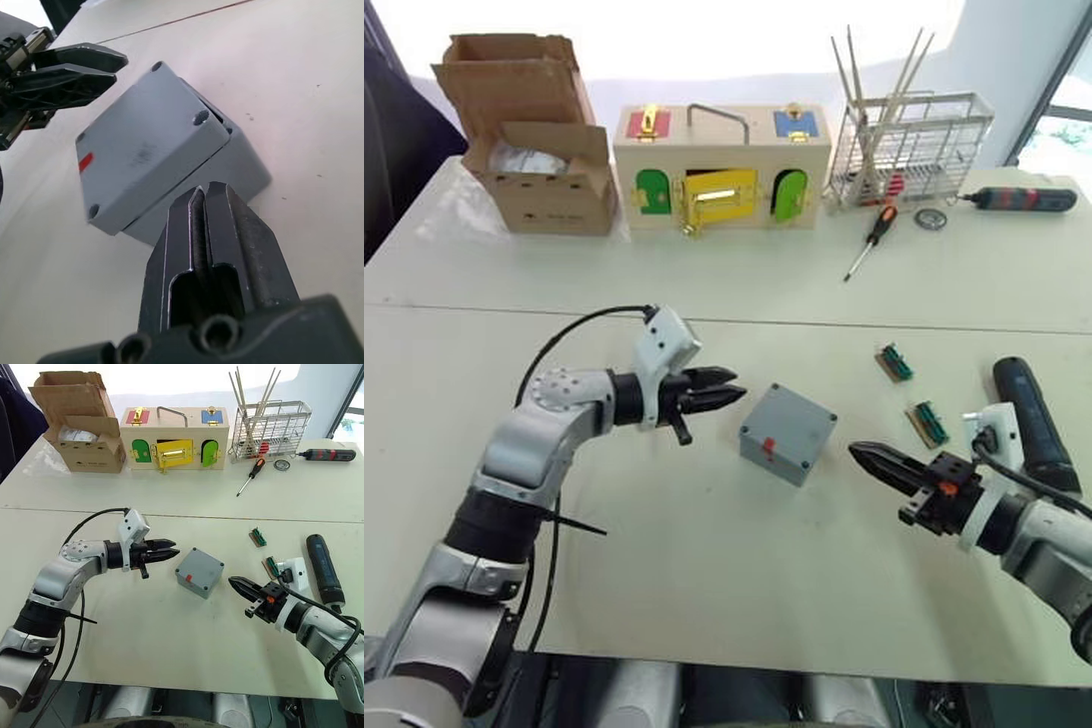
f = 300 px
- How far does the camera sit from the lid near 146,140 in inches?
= 5.4
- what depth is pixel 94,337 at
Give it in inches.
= 6.8
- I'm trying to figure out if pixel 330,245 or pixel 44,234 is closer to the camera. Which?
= pixel 330,245
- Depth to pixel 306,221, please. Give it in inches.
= 5.5
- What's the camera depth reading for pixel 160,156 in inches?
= 4.9
